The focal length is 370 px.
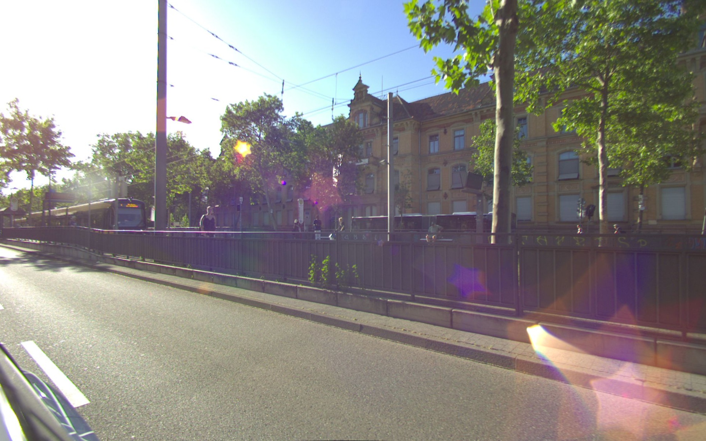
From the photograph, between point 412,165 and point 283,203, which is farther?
point 283,203

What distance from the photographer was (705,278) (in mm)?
3183

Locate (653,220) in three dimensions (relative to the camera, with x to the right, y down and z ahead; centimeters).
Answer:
(2429, 8, 2906)

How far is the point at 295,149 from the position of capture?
41.2 metres

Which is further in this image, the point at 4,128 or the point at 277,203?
the point at 277,203

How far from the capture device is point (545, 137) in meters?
36.1

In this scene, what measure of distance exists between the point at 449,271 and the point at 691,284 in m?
2.30

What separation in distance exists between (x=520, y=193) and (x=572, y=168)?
509 cm

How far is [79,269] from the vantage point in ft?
43.1

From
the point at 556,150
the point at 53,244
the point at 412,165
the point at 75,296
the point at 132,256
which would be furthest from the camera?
the point at 412,165

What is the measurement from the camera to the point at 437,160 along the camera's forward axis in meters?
43.9

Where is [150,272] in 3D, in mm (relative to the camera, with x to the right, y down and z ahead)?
(-5761, 1516, 10730)

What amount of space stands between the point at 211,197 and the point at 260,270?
178 feet

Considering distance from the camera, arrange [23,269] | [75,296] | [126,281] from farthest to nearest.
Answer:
[23,269], [126,281], [75,296]

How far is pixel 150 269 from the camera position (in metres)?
10.8

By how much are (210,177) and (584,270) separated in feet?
169

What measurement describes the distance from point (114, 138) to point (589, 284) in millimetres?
89166

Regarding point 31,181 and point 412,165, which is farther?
point 412,165

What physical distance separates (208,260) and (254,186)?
41.0m

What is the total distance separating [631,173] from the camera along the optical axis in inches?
809

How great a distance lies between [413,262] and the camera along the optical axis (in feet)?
16.7

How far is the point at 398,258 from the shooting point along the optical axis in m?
5.26

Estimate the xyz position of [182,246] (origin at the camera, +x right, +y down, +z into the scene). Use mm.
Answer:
(-4397, 695, 9778)
